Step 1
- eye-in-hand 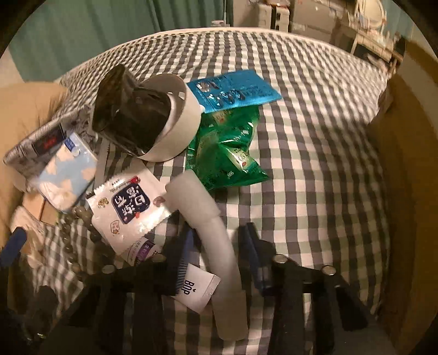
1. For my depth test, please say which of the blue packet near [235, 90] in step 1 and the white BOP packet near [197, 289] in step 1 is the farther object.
Farther: the blue packet
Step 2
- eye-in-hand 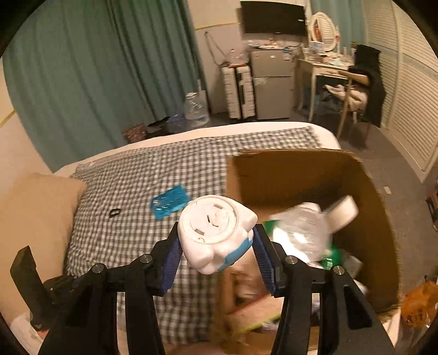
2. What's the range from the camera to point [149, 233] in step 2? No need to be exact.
The depth is 15 inches.
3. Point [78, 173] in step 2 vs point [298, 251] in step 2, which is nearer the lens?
Point [298, 251] in step 2 sits closer.
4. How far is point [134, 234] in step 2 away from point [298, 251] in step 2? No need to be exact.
My estimate is 14 inches.
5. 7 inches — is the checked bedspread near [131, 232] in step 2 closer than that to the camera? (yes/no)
no
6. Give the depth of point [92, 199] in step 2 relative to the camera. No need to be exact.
19 inches.
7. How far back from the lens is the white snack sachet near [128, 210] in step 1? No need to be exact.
The camera is 5 inches from the white snack sachet near [128, 210] in step 1.
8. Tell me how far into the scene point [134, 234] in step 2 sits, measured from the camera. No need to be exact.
Close to 15 inches.
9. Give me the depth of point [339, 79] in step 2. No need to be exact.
Depth: 46 inches.
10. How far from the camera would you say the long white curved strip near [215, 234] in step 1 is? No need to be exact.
4 inches, roughly.
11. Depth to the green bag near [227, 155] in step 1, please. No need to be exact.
Somewhere near 4 inches.
